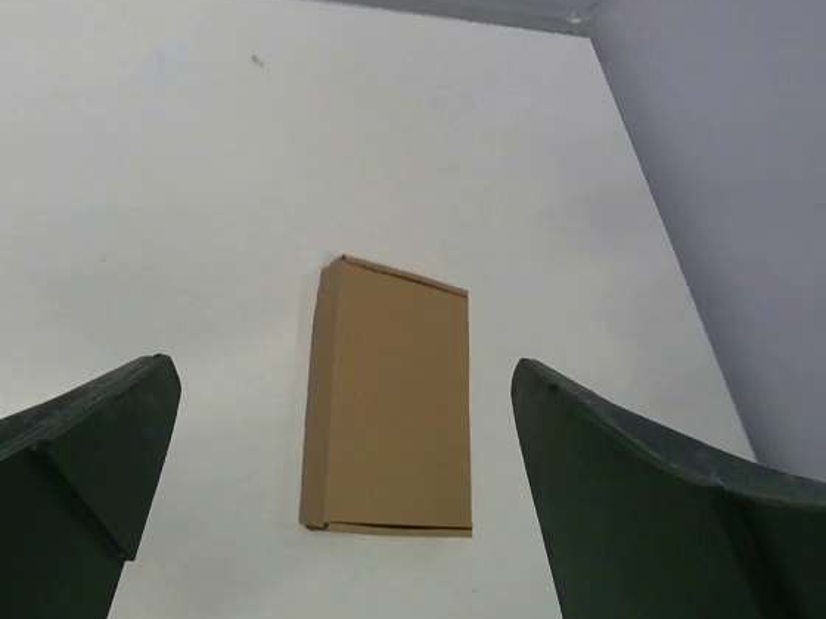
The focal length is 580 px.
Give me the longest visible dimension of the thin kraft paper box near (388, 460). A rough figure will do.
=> close to 8in
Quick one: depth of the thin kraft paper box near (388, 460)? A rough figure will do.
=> Looks like 17in.
